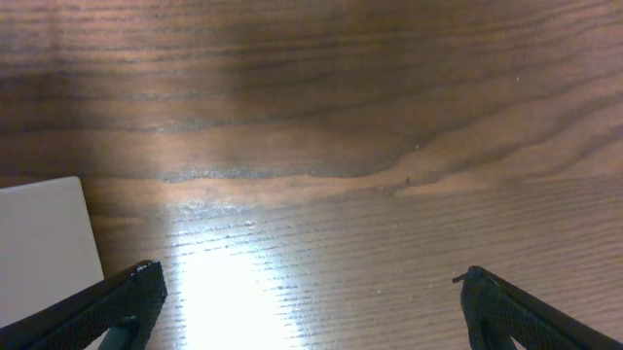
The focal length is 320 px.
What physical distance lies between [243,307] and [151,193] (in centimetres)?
8.1

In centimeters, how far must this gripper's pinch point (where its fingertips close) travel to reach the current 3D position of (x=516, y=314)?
5.3

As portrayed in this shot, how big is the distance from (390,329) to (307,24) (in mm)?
181

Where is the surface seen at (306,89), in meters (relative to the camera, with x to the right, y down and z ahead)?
(-0.001, -0.045, 0.170)

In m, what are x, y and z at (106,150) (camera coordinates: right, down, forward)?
(-0.105, -0.012, 0.164)

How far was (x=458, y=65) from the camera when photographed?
17.6 cm

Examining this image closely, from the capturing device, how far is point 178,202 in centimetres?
17.0

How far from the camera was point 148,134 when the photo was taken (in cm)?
16.5

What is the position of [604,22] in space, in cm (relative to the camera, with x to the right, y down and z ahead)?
(17.1, -8.7, 18.1)

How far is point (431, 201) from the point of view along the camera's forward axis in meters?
0.183

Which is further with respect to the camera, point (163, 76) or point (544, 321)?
point (163, 76)

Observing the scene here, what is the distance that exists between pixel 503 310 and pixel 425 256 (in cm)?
11.6

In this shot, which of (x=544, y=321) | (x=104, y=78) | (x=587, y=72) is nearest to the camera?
(x=544, y=321)

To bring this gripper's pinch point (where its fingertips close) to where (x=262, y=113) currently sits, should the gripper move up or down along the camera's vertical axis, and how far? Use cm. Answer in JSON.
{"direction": "up", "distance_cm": 6.7}

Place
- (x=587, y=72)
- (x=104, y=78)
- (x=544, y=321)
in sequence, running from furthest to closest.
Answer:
(x=587, y=72) → (x=104, y=78) → (x=544, y=321)

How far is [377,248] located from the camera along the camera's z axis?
18.2cm

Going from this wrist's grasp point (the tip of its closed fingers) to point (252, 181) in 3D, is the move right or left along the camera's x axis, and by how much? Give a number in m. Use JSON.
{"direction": "left", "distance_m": 0.030}

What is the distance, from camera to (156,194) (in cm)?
16.8

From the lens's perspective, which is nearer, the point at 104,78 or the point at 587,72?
the point at 104,78

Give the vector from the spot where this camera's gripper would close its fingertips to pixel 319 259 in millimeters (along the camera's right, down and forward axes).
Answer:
(7, 14, 85)

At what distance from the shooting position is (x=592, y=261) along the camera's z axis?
0.644 feet

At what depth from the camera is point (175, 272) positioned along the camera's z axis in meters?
0.173

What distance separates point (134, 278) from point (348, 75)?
13.7 cm

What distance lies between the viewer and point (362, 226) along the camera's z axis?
0.592 ft

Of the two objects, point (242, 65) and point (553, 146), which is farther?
point (553, 146)

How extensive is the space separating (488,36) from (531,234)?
0.396 ft
